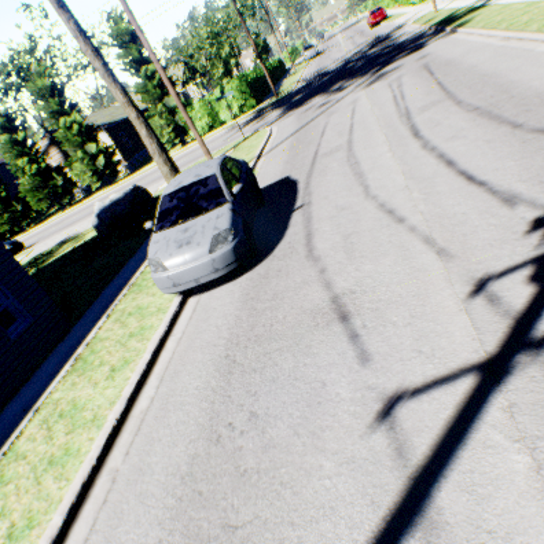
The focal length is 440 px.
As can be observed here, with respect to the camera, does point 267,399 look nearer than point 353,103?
Yes

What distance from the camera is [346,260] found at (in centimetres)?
654

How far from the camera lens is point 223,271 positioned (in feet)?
25.4

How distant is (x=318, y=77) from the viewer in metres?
33.4

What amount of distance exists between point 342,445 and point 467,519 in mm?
1162

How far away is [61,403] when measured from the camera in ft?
22.2

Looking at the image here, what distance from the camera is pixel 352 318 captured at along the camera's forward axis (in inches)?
205

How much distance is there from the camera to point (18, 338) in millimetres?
12200

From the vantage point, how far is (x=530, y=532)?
248cm

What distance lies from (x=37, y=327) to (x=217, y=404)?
10123 millimetres

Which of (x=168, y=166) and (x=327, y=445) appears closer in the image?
(x=327, y=445)

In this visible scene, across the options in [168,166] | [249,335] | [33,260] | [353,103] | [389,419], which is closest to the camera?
[389,419]

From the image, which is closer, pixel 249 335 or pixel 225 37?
pixel 249 335

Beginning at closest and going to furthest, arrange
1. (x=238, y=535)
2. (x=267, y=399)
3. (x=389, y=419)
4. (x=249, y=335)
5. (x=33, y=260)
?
(x=238, y=535) → (x=389, y=419) → (x=267, y=399) → (x=249, y=335) → (x=33, y=260)

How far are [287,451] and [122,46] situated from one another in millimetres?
38161

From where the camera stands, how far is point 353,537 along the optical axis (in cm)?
294

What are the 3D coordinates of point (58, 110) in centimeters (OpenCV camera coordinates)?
(-1792, -1340, 3783)

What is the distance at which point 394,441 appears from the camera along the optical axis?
345cm

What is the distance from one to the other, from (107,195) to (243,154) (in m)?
20.0

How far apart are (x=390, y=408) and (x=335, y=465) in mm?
689

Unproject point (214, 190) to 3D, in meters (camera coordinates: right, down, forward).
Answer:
(-1.12, -1.58, 8.75)

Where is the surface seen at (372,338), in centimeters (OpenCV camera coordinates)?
(109, 73, 470)

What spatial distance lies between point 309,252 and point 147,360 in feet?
10.3
